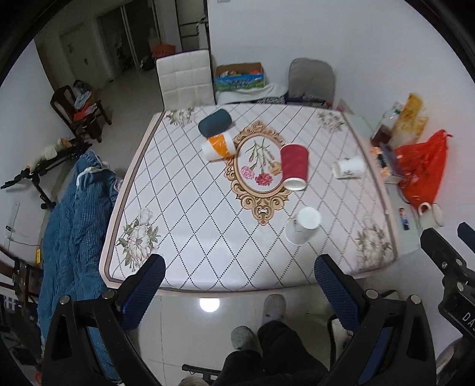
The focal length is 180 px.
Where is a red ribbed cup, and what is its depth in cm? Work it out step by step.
Location: (294, 170)
Edges: (294, 143), (296, 191)
Span in pixels = √((296 − 294)² + (191 − 143)²) = 48 px
Actual span ≈ 13.3 cm
Distance = focal length × actual span / span in pixels = 180 × 13.3 / 48 = 49.9 cm
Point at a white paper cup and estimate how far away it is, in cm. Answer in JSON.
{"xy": [303, 226], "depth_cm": 36.0}
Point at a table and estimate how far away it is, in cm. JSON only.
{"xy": [190, 267], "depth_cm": 40.3}
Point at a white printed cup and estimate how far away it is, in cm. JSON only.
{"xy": [349, 168], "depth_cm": 47.9}
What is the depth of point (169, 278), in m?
0.387
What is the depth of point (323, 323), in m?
0.886
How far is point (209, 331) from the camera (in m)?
0.900
